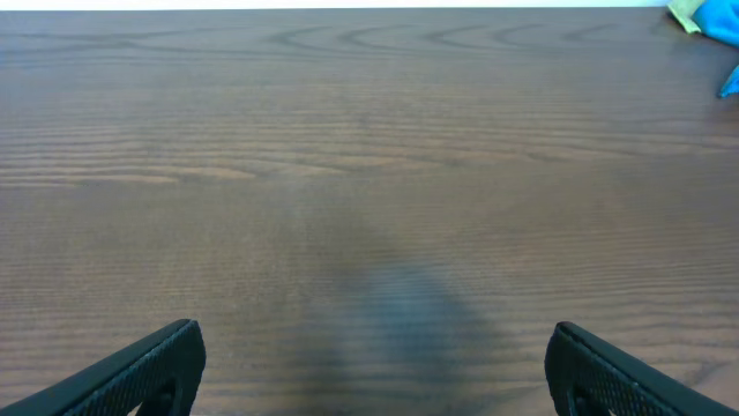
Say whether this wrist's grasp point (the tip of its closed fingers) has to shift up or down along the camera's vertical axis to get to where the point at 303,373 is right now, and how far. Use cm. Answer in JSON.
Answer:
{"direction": "down", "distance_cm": 5.9}

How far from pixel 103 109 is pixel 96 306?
0.748 ft

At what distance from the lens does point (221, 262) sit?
0.836ft

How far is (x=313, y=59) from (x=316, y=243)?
0.268 metres

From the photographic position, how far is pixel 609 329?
233 mm

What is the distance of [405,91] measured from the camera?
0.405 metres

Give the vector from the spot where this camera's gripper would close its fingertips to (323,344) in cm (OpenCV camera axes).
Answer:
(-2.8, 4.6, 12.5)

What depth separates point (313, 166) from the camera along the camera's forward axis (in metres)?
0.321

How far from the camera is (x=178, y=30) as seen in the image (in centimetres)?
48.2

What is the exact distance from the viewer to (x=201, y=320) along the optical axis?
227 mm

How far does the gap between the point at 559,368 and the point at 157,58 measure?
0.501 m

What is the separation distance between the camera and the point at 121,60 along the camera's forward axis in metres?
0.426

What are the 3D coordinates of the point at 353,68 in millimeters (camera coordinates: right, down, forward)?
(-22, -162, 433)

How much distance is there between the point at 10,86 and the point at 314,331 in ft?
1.392

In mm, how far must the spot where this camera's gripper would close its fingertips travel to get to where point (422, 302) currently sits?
152

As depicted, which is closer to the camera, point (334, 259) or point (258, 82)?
point (334, 259)

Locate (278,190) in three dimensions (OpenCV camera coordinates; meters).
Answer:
(-0.075, -0.015, 0.302)

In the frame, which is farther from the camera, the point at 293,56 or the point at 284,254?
the point at 293,56

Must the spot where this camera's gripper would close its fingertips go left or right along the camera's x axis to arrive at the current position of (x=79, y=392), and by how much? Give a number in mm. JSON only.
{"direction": "left", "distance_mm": 46}

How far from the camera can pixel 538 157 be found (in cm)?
34.1

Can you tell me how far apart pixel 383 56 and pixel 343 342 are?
1.167ft

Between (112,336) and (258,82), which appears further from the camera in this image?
(258,82)

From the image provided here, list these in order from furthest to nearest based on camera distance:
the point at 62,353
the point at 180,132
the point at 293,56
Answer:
1. the point at 293,56
2. the point at 180,132
3. the point at 62,353

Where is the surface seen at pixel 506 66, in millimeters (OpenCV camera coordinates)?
(161, -172, 451)

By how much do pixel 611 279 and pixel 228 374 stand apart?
255 mm

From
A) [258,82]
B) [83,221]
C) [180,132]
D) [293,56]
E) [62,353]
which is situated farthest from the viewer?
[293,56]

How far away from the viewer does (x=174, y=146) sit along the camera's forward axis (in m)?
0.333
